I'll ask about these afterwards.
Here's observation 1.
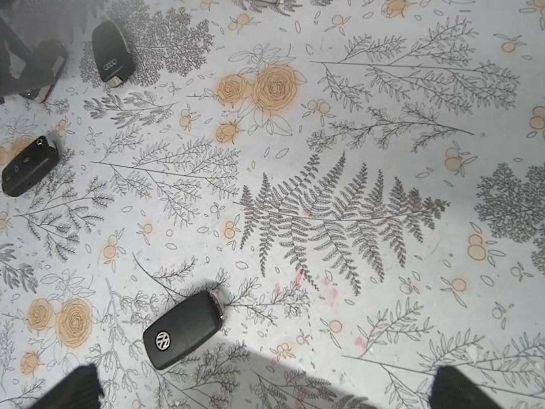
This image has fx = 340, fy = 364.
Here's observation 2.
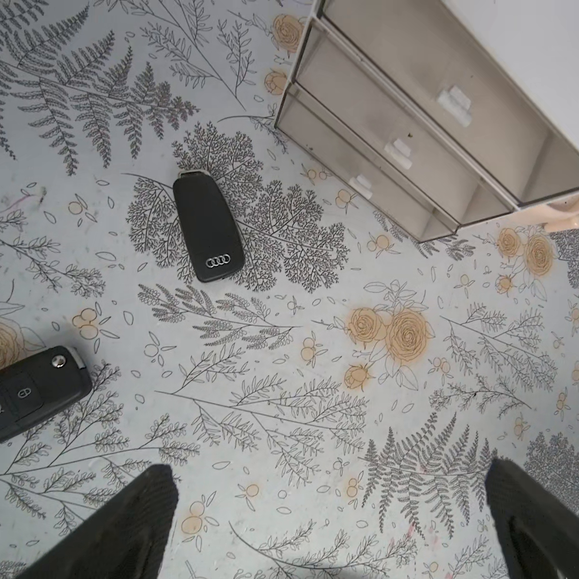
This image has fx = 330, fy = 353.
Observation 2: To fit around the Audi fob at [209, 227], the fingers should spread 3.4 cm.
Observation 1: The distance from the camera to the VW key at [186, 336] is 26.3 cm.
